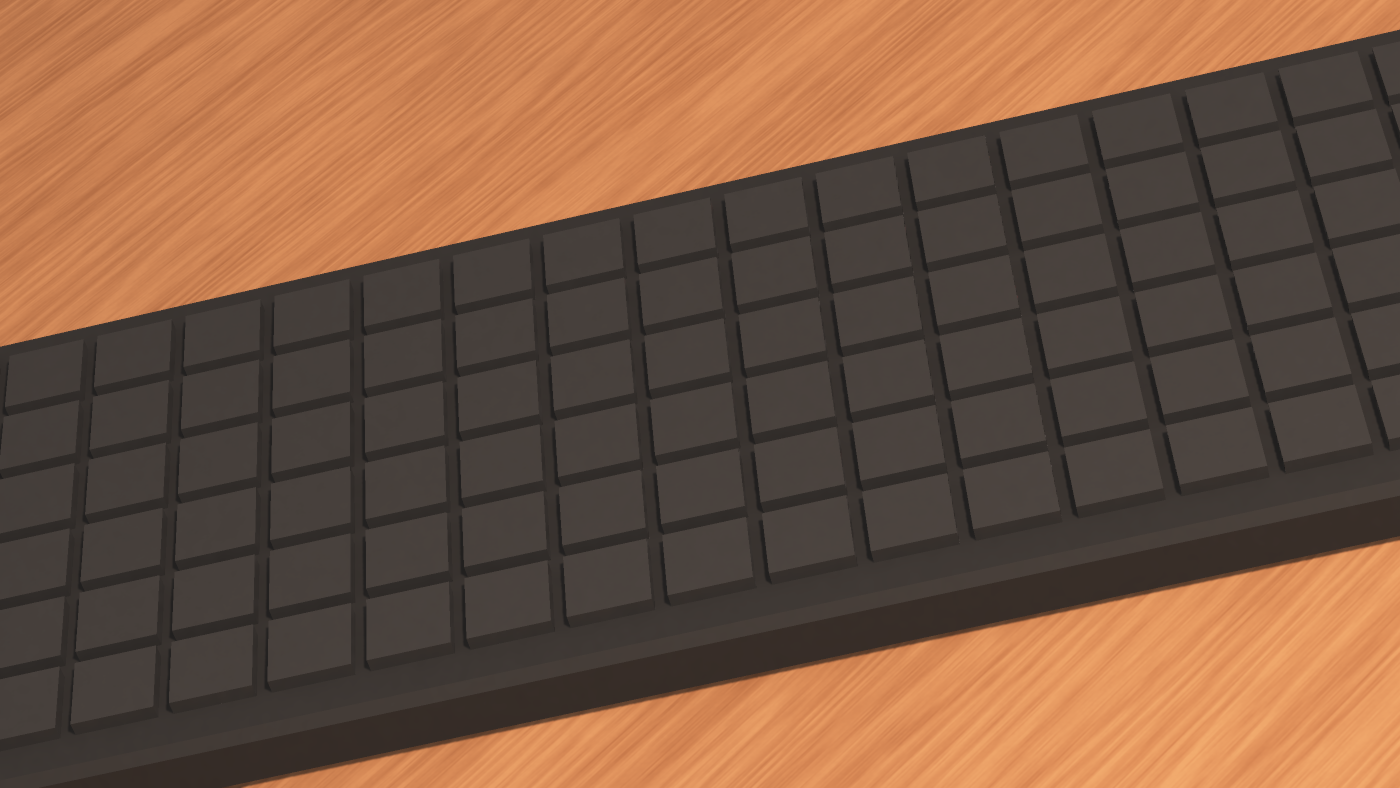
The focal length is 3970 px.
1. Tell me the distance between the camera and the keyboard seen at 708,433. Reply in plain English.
That's 753 mm.
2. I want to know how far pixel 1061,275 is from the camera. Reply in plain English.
About 763 mm.
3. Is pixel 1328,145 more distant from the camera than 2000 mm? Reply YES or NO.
NO.
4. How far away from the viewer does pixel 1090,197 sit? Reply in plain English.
778 mm or so.
